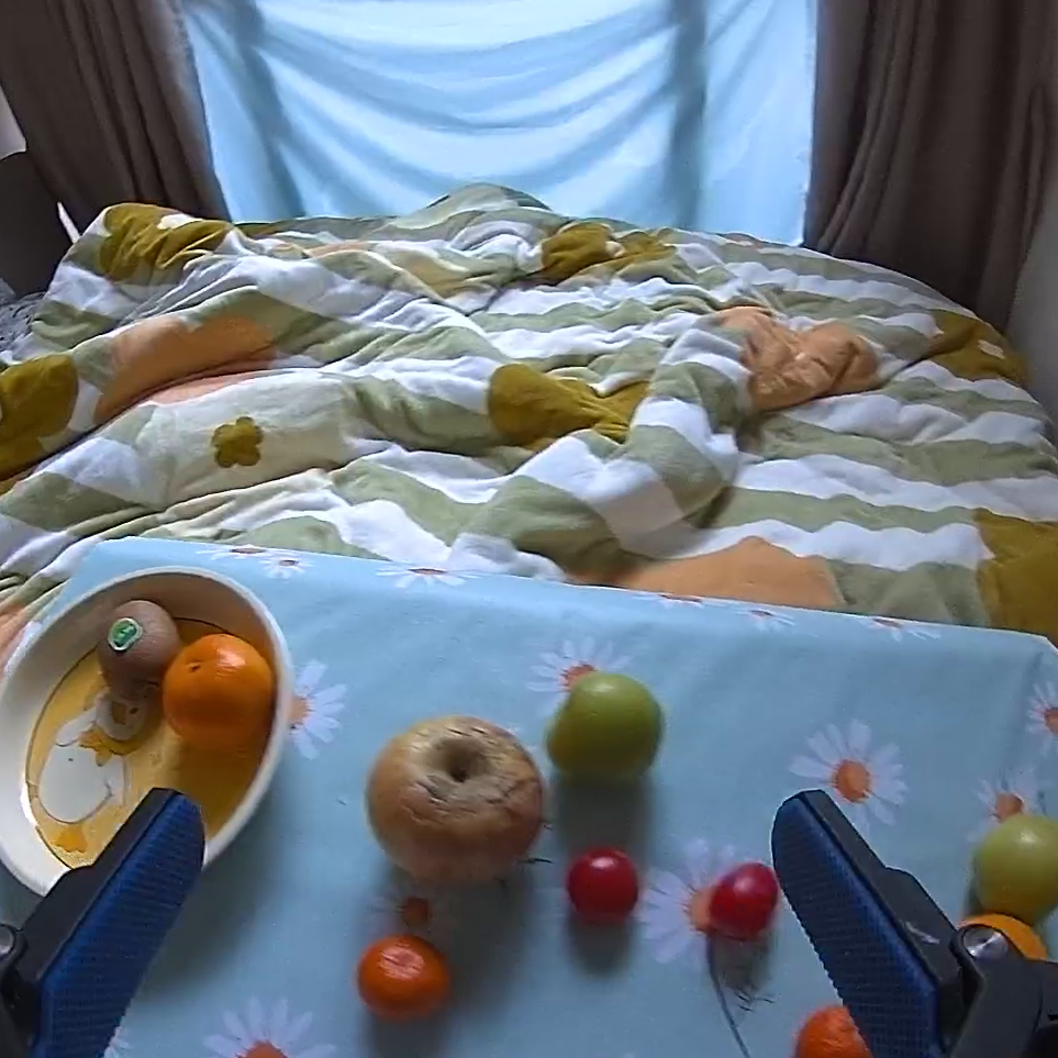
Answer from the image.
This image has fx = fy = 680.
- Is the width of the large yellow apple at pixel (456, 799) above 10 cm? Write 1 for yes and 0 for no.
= 0
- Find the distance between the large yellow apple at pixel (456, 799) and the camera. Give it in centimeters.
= 24.4
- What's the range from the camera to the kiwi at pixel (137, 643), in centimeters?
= 32.7
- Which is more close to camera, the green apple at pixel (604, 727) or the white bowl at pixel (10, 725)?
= green apple
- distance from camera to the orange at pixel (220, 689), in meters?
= 0.296
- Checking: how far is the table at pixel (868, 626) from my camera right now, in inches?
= 13.6
